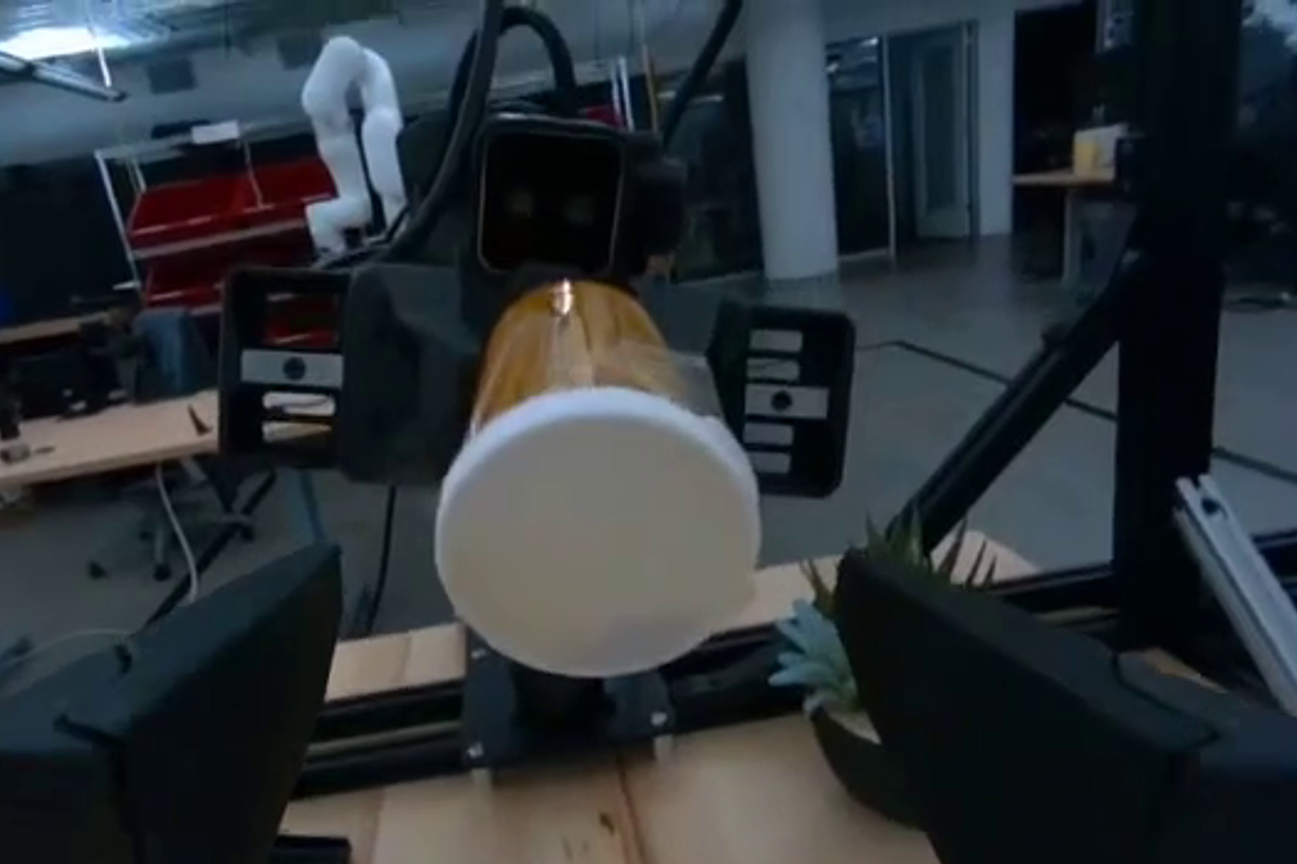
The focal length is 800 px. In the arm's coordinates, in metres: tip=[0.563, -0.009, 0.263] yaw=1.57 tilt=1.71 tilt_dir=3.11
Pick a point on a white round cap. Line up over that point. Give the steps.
White round cap: at (595, 523)
Where the gripper would land: (606, 592)
Gap right in the image ≈ -0.001 m
Gap up in the image ≈ -0.004 m
Image right, in the arm's axes = (cos(yaw), sin(yaw)) = (cos(1.57), sin(1.57)) = (0.001, 1.000)
Image up, in the arm's axes = (-sin(yaw), cos(yaw)) = (-1.000, 0.001)
Move = gap right × image right + gap up × image up = -0.001 × (0.001, 1.000) + (-0.004) × (-1.000, 0.001) = (0.004, -0.001) m
Target = tip + move = (0.563, -0.009) + (0.004, -0.001) = (0.567, -0.010) m
Length of the move = √(0.004² + (-0.001)²) = 0.004 m
Lined up to begin with (within 0.02 m)? 0.004 < 0.02, so yes
